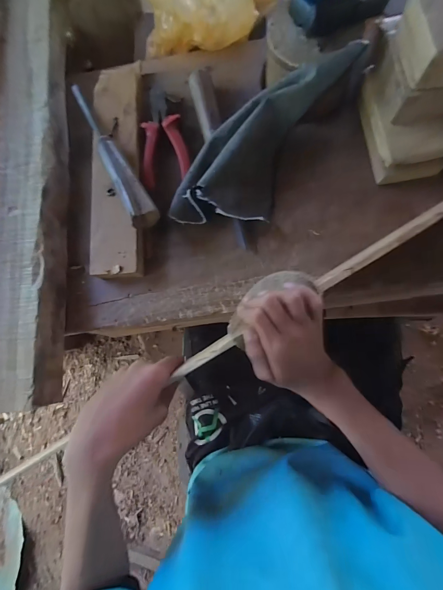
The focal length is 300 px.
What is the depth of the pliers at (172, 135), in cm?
38.1
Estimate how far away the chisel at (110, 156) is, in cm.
35.2
